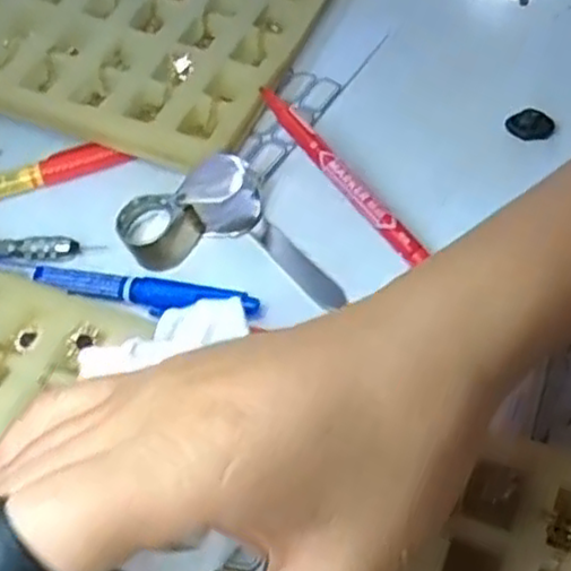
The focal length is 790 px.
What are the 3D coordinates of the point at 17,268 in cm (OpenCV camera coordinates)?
(-10.7, -0.8, 32.3)

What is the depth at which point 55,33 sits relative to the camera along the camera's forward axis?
36.9 cm

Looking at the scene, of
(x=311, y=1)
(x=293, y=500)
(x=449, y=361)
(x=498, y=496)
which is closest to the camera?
(x=293, y=500)

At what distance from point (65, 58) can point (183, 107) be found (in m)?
0.064

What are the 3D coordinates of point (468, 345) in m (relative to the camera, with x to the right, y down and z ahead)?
(0.044, 0.014, 0.187)

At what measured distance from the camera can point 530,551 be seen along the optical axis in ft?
0.741

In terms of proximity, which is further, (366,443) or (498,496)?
(498,496)

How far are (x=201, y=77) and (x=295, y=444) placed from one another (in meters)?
0.234

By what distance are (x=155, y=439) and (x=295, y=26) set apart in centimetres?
27.8

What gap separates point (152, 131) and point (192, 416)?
0.654ft

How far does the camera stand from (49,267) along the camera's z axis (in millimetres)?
324

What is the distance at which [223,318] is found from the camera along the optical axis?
23.9cm

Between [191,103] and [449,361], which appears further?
[191,103]

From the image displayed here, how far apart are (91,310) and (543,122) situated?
0.666 feet

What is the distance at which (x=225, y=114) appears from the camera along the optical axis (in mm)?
350

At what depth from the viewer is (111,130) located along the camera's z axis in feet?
1.123

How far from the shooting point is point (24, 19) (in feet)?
1.219

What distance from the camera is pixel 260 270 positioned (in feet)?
1.033

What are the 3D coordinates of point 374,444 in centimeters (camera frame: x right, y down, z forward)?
(1.9, 3.3, 16.7)

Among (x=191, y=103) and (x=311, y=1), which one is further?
(x=311, y=1)

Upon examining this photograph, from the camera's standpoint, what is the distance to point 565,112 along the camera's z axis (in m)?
0.800

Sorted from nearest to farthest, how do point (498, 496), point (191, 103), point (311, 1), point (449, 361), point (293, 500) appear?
point (293, 500), point (449, 361), point (498, 496), point (191, 103), point (311, 1)
